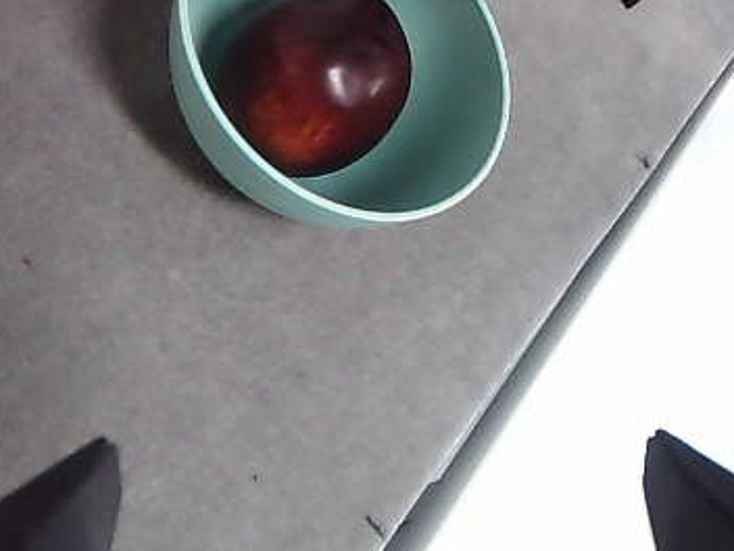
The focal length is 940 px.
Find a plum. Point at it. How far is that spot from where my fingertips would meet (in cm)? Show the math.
Where the fingertips would meet: pixel (392, 460), depth ≈ 12.3 cm
Plum: pixel (317, 76), depth ≈ 29.6 cm
Ahead = object depth - fingertip depth = 29.6 - 12.3 = 17.3 cm
Right of the fingertips ≈ -2.2 cm
Down from the fingertips ≈ -7.9 cm
Straight-line distance = √(ahead² + right² + down²) = √(17.3² + (-2.2)² + (-7.9)²) = 19.1 cm
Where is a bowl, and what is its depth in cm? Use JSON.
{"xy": [441, 140], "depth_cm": 34.1}
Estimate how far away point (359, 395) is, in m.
0.329
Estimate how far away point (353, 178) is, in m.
0.341
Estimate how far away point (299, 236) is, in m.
0.337
